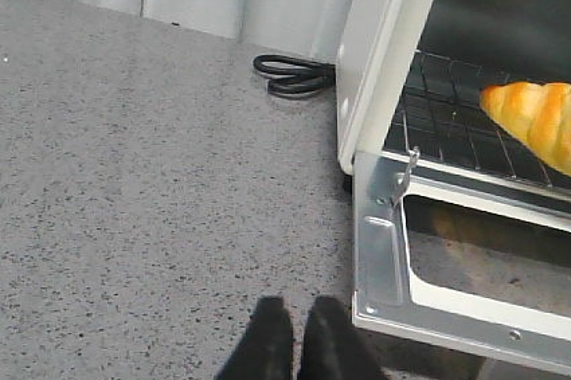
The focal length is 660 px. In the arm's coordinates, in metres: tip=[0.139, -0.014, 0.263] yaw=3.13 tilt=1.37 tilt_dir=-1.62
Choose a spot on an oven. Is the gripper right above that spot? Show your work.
Oven: pixel (388, 36)
Where the gripper would land: below the image
Offset right in the image ≈ 0.070 m
Offset up in the image ≈ 0.308 m
Image right, in the arm's axes = (cos(yaw), sin(yaw)) = (cos(3.13), sin(3.13)) = (-1.000, 0.012)
Image up, in the arm's axes = (-sin(yaw), cos(yaw)) = (-0.012, -1.000)
Move = offset right · image right + offset up · image up = 0.070 · (-1.000, 0.012) + 0.308 · (-0.012, -1.000) = (-0.074, -0.307) m
Target = tip + move = (0.139, -0.014) + (-0.074, -0.307) = (0.065, -0.321) m
Distance to move = √((-0.074)² + (-0.307)²) = 0.316 m
Lined up (within 0.02 m)? 0.316 ≥ 0.02, so no
